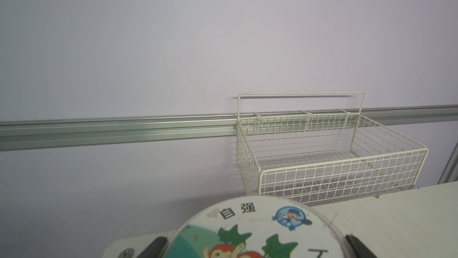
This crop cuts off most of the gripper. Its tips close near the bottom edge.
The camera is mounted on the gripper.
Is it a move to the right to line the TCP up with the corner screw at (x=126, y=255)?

No.

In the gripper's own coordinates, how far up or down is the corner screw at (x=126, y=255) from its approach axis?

Down by 7.7 centimeters.

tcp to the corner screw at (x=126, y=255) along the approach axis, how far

4.8 centimeters.

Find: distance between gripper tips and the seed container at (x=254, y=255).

2.1 centimeters.

